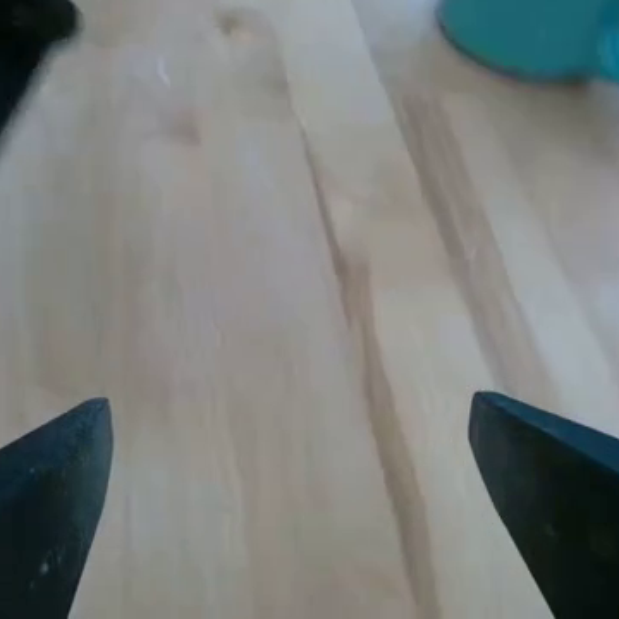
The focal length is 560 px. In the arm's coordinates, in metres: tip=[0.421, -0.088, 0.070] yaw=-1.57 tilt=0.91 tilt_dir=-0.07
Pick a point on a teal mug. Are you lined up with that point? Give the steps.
Teal mug: at (544, 40)
Spot straight below the gripper: (250, 501)
Gap right in the image ≈ 0.139 m
Gap up in the image ≈ 0.207 m
Image right, in the arm's axes = (cos(yaw), sin(yaw)) = (cos(-1.57), sin(-1.57)) = (0.001, -1.000)
Image up, in the arm's axes = (-sin(yaw), cos(yaw)) = (1.000, 0.001)
Move = gap right × image right + gap up × image up = 0.139 × (0.001, -1.000) + 0.207 × (1.000, 0.001) = (0.207, -0.139) m
Target = tip + move = (0.421, -0.088) + (0.207, -0.139) = (0.628, -0.227) m
Length of the move = √(0.207² + (-0.139)²) = 0.249 m
Lined up (within 0.02 m)? 0.249 ≥ 0.02, so no
